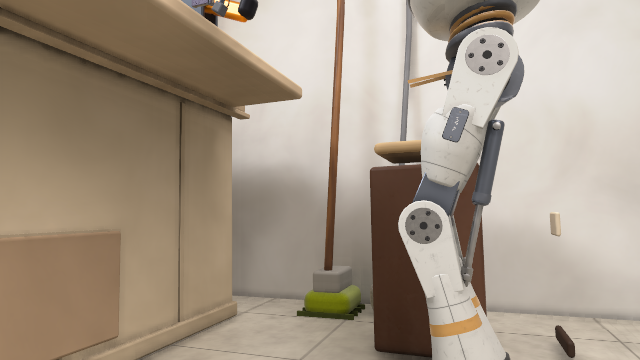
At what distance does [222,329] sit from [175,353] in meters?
0.26

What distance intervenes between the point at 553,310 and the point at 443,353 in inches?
44.90

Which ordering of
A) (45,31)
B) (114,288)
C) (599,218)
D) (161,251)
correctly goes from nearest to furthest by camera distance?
1. (45,31)
2. (114,288)
3. (161,251)
4. (599,218)

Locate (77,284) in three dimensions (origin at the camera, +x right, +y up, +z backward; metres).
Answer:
(-0.613, -0.264, -1.028)

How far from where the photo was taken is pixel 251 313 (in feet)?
5.65

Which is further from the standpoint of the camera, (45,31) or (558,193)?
(558,193)

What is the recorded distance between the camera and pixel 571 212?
5.270 feet

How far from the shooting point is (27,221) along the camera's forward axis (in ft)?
3.04

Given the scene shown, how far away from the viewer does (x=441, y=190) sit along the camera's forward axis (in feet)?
2.54

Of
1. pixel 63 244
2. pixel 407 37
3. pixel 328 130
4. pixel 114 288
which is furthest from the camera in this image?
pixel 328 130

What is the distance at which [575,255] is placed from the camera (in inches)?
62.67

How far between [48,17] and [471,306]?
1.05 meters

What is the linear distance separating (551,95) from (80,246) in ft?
5.75

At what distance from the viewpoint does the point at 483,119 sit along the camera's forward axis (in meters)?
0.74

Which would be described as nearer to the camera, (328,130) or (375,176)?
(375,176)

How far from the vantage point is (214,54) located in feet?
3.59

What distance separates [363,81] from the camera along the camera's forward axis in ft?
6.37

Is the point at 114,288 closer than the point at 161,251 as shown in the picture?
Yes

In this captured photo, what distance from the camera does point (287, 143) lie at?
205.9 centimetres

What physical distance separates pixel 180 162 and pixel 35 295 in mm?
612

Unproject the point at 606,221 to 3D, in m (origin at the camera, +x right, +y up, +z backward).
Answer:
(1.101, -0.159, -1.564)

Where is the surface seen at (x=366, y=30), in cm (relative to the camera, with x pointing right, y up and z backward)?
(22.3, 71.8, -195.4)

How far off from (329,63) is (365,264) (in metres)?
0.99
